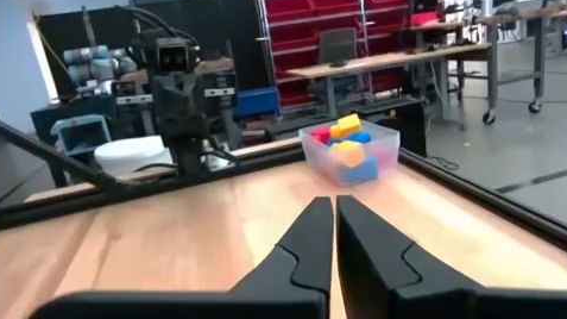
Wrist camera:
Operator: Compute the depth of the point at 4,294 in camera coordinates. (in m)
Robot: It's roughly 0.483 metres from the lens.
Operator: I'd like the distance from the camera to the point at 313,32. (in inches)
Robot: The camera is 164.4 inches from the point at 313,32.
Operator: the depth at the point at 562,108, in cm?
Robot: It's 359.3 centimetres away.
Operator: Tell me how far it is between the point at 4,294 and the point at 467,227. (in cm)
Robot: Looks like 56.8 centimetres.
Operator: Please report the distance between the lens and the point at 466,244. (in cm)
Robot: Roughly 42.4 centimetres.
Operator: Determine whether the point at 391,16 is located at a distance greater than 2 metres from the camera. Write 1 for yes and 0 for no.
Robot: 1
